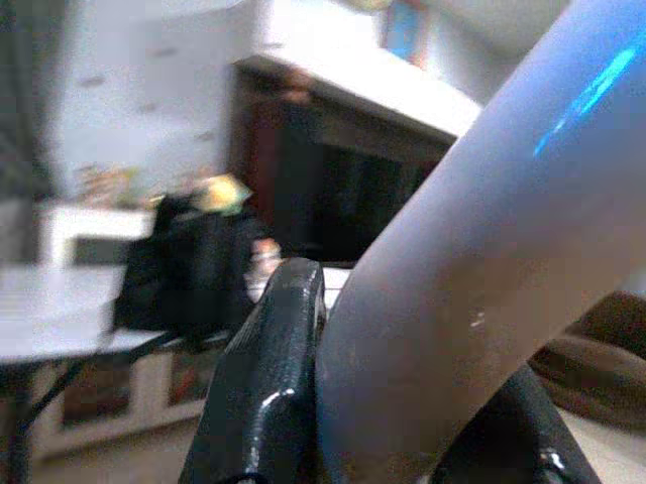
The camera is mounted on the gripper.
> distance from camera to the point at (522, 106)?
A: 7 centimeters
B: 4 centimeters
A
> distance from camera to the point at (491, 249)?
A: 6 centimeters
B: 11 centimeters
A
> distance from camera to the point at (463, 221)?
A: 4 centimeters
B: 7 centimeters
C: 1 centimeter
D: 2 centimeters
B
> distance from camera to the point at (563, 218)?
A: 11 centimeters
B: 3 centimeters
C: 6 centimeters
C
